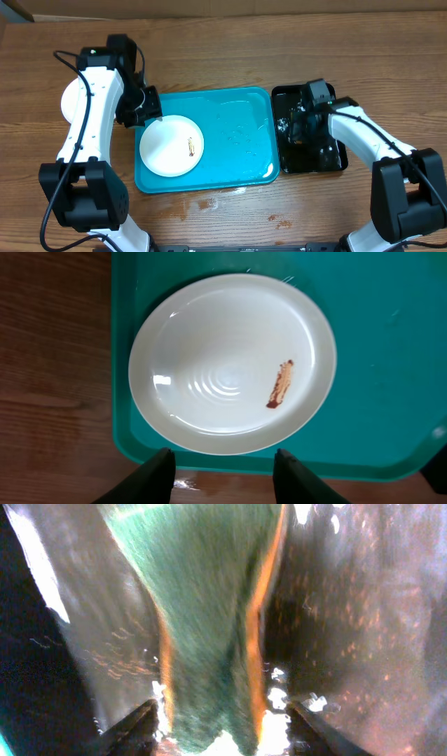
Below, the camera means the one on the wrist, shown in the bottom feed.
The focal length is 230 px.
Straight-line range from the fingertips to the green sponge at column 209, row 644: 3 cm.
